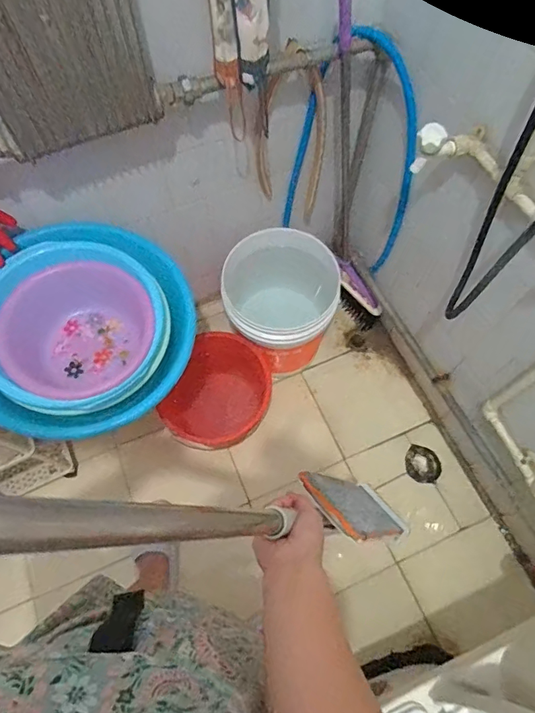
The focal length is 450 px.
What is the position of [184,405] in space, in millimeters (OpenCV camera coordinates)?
(-244, 143, 1318)

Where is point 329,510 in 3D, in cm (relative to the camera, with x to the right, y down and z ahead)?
(8.4, 20.6, 59.9)

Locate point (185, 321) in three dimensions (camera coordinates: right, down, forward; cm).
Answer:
(-16.2, -7.0, 88.9)

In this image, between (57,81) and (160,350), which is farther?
(160,350)

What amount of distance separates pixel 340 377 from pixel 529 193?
0.84 metres

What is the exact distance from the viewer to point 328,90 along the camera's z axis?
0.96 meters

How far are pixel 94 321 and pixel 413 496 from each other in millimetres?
973

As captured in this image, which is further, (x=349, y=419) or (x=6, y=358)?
(x=349, y=419)

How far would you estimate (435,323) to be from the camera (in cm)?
115.4

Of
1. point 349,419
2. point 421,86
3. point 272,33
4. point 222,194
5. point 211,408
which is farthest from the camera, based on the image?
point 349,419

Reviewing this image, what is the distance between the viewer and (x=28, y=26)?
1.963 ft

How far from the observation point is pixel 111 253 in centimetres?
96.2

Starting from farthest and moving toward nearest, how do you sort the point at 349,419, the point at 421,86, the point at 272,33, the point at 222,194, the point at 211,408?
the point at 349,419
the point at 211,408
the point at 222,194
the point at 421,86
the point at 272,33

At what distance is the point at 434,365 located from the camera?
1215 millimetres

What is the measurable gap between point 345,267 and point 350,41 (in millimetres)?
648

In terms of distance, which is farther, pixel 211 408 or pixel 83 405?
pixel 211 408

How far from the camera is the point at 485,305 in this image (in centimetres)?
96.2

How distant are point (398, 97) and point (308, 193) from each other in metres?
0.33

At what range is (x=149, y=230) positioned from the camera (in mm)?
1096

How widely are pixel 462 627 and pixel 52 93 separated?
1479 mm

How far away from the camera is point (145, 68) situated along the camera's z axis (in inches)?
28.23

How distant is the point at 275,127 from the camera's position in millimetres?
1025

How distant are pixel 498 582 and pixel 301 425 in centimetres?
66.3
